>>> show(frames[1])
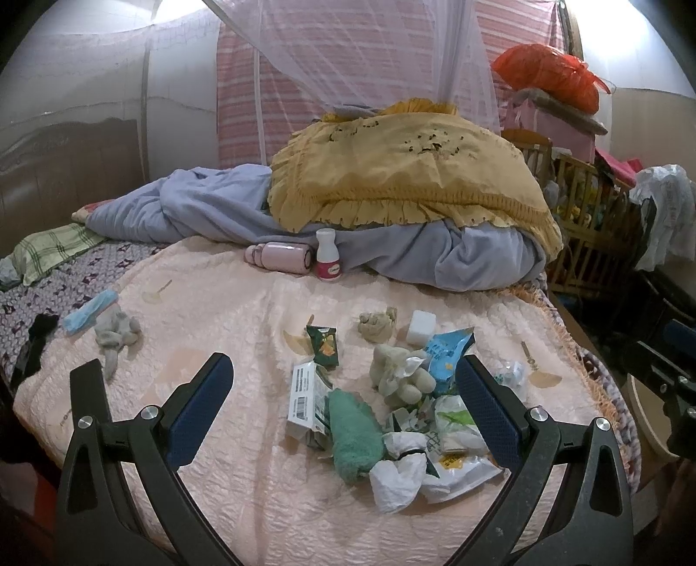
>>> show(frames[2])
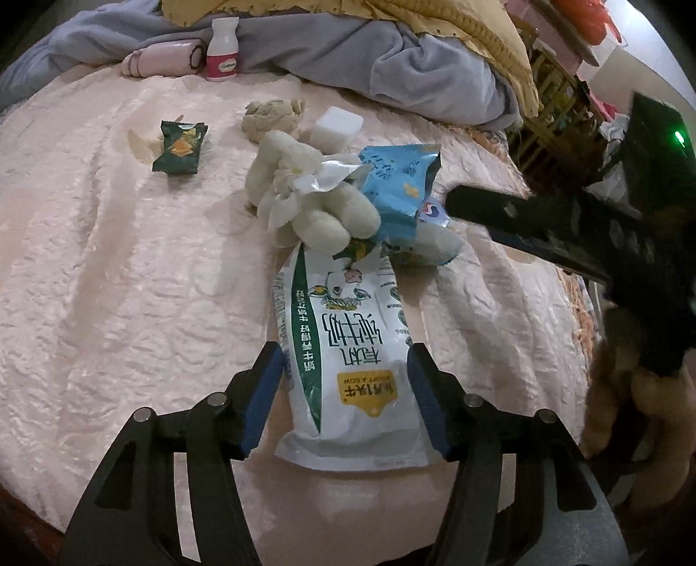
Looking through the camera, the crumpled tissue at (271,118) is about 20.8 cm away.
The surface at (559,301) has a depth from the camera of 22.2 cm.
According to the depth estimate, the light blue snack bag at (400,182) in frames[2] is 15.8 cm from the camera.
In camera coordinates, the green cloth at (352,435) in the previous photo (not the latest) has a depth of 22.6 cm.
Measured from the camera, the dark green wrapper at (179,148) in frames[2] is 16.8 cm away.
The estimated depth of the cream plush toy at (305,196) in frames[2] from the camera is 12.9 cm.
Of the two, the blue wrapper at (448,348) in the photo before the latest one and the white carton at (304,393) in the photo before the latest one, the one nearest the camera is the white carton.
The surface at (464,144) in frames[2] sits 32.6 cm from the camera.
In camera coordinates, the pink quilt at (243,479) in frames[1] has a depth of 20.7 cm.
